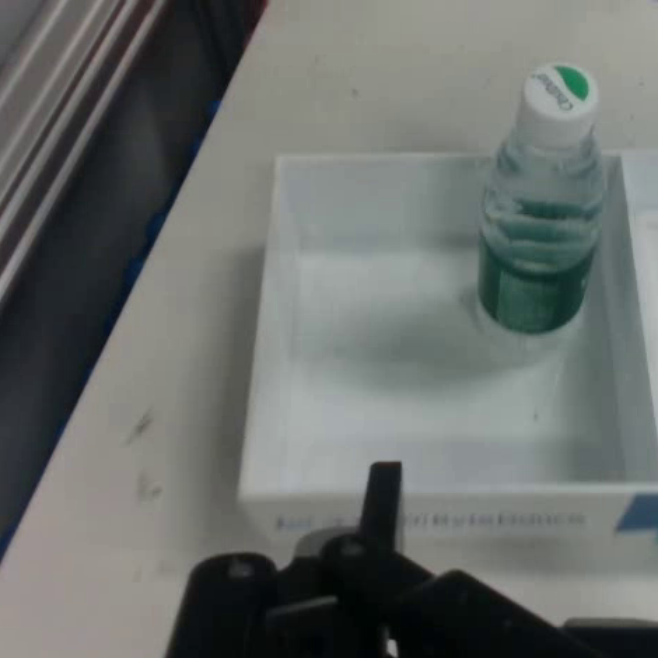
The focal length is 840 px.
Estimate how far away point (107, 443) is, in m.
0.479
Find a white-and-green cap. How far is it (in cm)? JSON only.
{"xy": [559, 101], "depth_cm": 37.1}
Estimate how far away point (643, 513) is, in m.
0.397
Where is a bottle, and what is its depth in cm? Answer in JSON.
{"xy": [543, 196], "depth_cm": 39.9}
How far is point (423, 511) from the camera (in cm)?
39.2
